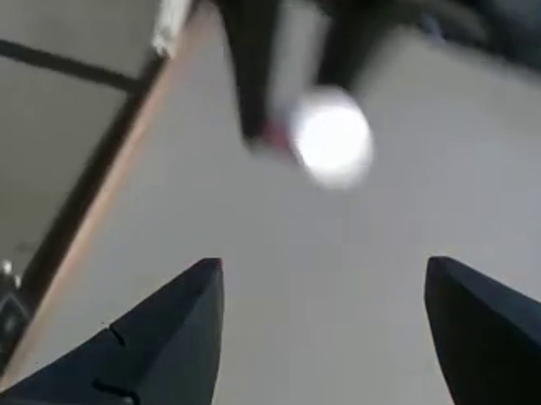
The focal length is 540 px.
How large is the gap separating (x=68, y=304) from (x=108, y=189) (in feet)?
0.328

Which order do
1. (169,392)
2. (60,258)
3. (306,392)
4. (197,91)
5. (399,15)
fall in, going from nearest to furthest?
(169,392) → (399,15) → (306,392) → (60,258) → (197,91)

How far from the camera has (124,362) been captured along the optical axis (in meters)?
0.065

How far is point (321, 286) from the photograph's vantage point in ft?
1.338

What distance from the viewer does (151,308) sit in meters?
0.082

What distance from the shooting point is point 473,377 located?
0.088m

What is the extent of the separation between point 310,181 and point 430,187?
0.113 meters

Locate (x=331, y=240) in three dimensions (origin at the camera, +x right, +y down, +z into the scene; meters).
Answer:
(0.050, 0.031, 0.433)

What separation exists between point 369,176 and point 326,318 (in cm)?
14.6

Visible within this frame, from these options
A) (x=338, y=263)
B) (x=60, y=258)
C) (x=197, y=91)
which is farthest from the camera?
(x=197, y=91)

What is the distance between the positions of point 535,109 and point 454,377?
1.808 ft

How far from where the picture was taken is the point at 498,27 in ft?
0.730

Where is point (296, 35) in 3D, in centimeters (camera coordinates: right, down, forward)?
(2.7, -16.5, 52.7)

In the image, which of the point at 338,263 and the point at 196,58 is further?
the point at 196,58

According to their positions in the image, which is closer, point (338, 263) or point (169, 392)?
point (169, 392)

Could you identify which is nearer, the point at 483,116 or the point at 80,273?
the point at 80,273

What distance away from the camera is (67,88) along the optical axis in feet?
5.031

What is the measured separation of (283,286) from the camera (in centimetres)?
40.3

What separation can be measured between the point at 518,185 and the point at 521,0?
1.061 ft

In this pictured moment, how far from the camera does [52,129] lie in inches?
56.99

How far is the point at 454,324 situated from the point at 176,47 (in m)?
0.487

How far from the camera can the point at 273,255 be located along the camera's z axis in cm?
41.6

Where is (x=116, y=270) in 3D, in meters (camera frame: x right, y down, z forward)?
(-0.111, 0.049, 0.390)
